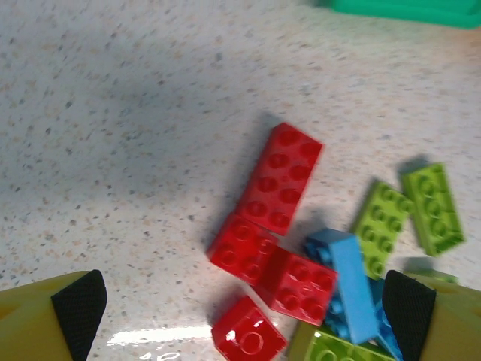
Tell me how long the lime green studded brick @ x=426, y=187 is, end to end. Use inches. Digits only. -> 2.5
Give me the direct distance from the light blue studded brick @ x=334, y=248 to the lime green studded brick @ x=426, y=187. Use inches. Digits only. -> 4.1
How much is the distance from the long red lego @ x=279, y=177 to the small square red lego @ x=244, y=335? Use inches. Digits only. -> 3.7
